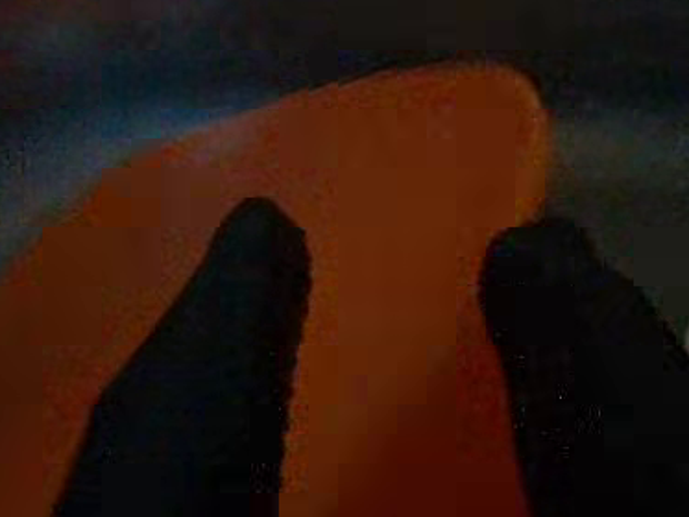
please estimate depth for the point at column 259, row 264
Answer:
8.4 centimetres
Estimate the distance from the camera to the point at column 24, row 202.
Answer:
28.9 centimetres
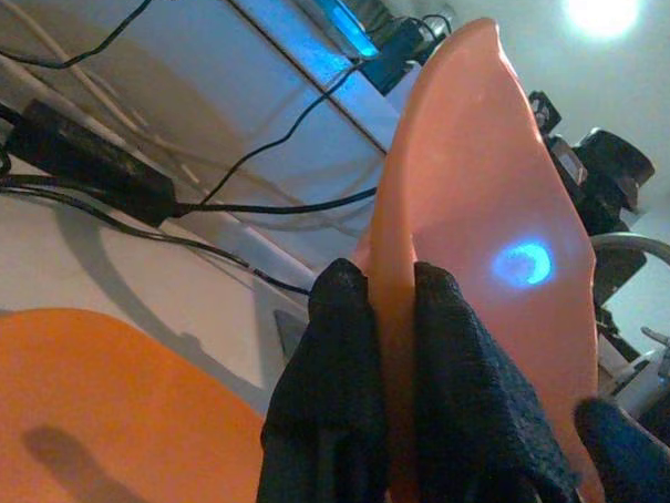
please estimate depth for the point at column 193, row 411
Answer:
24.5 centimetres
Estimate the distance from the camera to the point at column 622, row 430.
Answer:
17.4 centimetres
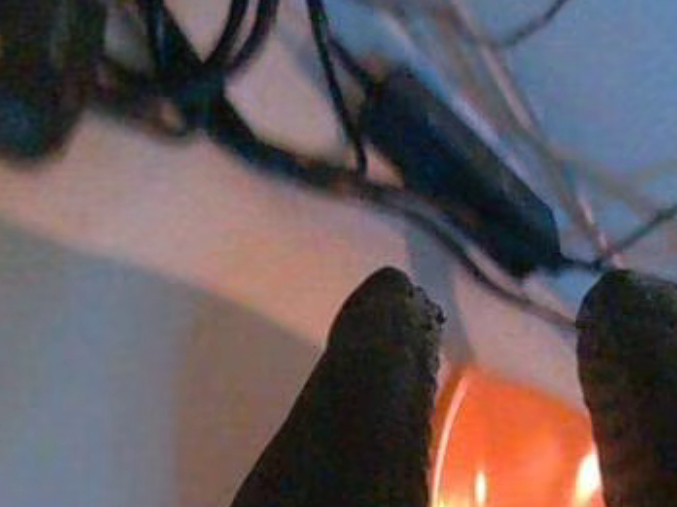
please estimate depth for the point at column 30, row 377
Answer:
18.8 centimetres
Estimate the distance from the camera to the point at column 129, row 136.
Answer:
26.6 centimetres
